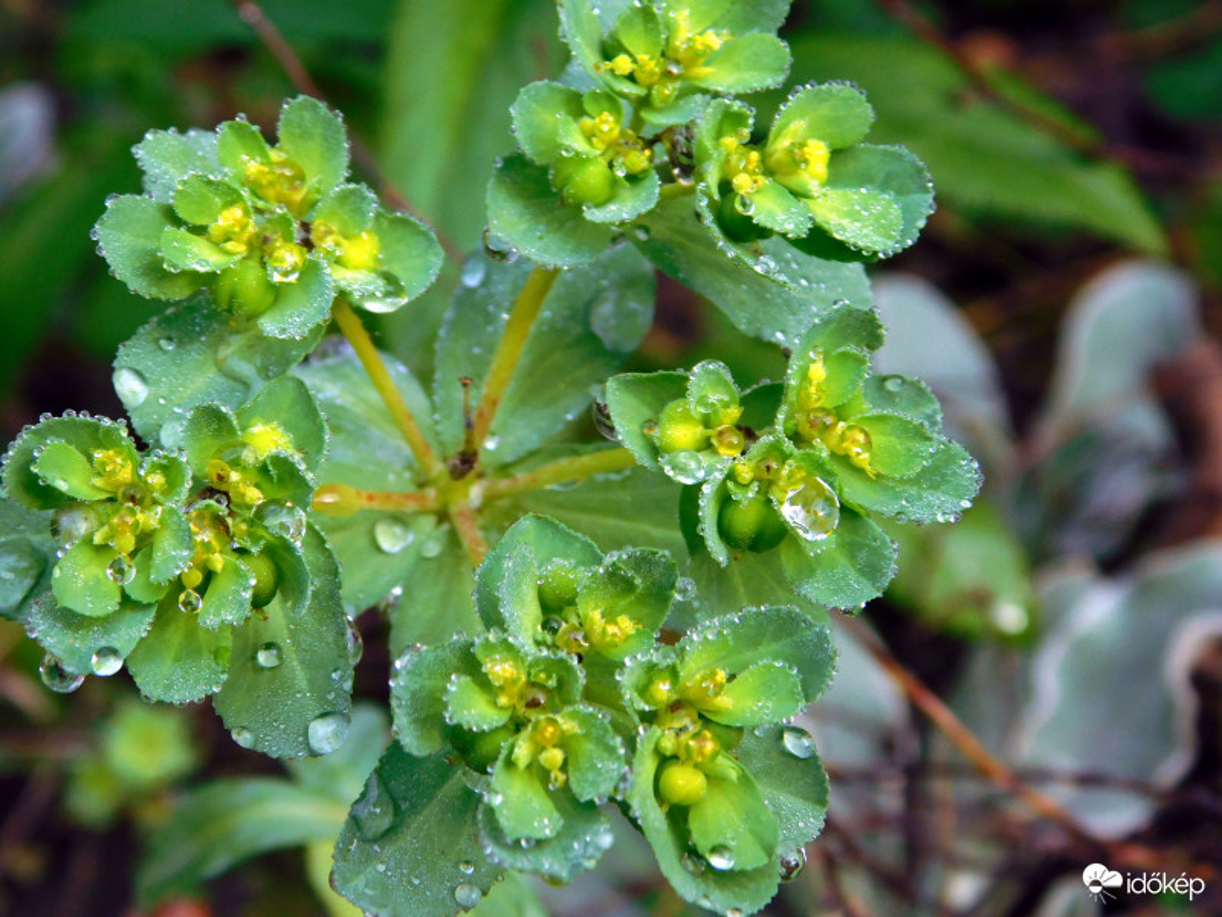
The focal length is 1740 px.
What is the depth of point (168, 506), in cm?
8.8
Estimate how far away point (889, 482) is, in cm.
9.2
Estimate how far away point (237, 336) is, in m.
0.096
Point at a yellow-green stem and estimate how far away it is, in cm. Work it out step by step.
Pixel: (510, 350)
Opposite edges: (472, 443), (544, 268)
Apparent size = √((544 − 472)² + (443 − 268)²) = 189 px
Real size ≈ 1.1 cm
Depth = focal length × real size / apparent size = 1740 × 1.1 / 189 = 10.1 cm
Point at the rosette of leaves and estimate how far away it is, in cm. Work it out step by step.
Pixel: (263, 225)
Opposite edges: (107, 204), (440, 252)
Apparent size = √((440 − 107)² + (252 − 204)²) = 336 px
Real size ≈ 1.8 cm
Depth = focal length × real size / apparent size = 1740 × 1.8 / 336 = 9.3 cm
